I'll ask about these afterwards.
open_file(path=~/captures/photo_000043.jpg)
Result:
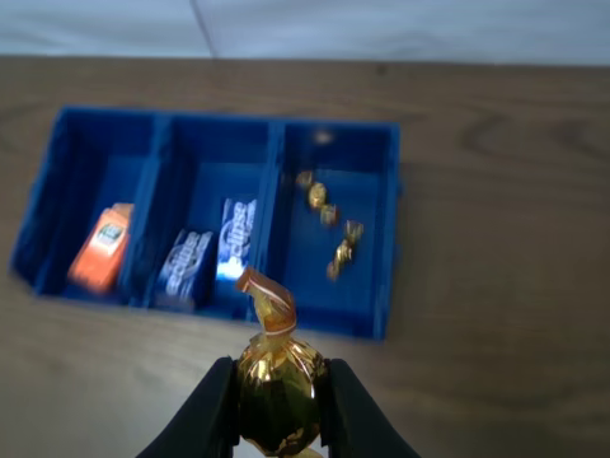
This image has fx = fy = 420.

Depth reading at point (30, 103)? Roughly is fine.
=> roughly 464 mm
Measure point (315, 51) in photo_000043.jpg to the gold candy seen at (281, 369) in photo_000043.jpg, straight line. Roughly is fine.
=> roughly 417 mm
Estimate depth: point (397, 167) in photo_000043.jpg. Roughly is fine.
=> roughly 321 mm
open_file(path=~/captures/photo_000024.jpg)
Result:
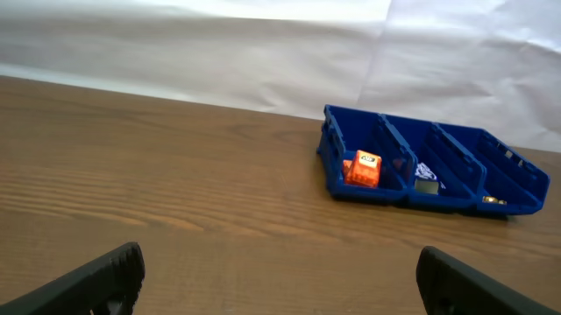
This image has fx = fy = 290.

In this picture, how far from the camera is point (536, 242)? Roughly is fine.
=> roughly 389 mm
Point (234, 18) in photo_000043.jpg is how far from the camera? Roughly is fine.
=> roughly 400 mm
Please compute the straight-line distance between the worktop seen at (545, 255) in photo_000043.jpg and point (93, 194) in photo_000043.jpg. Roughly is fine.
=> roughly 429 mm
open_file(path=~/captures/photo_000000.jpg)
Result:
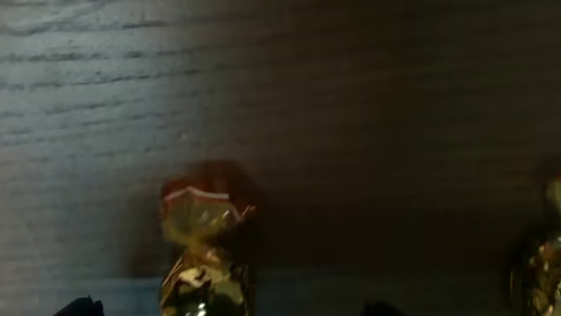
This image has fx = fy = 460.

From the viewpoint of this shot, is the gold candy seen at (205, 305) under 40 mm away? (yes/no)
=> no
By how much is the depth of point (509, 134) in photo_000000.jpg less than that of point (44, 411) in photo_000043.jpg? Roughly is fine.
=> 249 mm
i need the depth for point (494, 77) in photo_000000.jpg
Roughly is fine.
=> roughly 106 mm
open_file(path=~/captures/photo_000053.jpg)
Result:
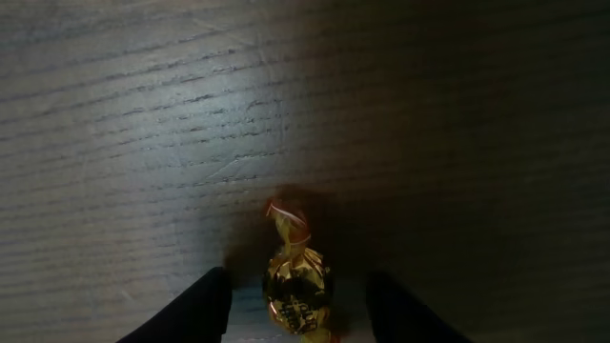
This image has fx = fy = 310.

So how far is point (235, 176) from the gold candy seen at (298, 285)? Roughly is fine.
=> roughly 35 mm
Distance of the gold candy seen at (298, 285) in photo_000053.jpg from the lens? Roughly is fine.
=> roughly 83 mm
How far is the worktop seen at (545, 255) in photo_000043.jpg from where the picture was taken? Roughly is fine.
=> roughly 379 mm
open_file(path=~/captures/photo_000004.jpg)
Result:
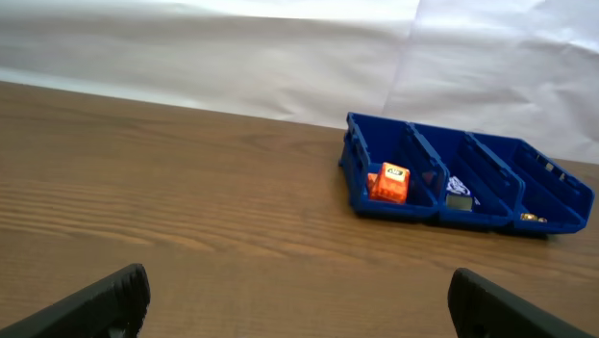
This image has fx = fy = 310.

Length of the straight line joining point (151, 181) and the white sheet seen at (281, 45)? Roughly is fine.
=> roughly 313 mm
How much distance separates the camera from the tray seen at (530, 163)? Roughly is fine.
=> roughly 483 mm
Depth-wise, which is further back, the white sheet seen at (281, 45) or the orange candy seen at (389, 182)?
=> the white sheet
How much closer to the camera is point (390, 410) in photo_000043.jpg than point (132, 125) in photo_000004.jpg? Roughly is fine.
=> 155 mm
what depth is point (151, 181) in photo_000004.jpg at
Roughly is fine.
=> roughly 389 mm
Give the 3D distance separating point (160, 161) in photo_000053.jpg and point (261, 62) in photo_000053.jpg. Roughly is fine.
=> roughly 41 mm
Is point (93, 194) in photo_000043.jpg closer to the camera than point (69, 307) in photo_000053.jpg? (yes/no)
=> no
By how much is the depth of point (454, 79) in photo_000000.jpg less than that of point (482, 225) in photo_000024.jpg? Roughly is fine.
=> 298 mm
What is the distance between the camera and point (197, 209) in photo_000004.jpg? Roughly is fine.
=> roughly 361 mm
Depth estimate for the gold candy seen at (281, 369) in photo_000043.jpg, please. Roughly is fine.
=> roughly 82 mm
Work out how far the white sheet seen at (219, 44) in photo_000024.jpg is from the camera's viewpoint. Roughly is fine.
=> roughly 535 mm
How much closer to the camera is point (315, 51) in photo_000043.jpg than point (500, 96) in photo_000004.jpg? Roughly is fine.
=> 166 mm
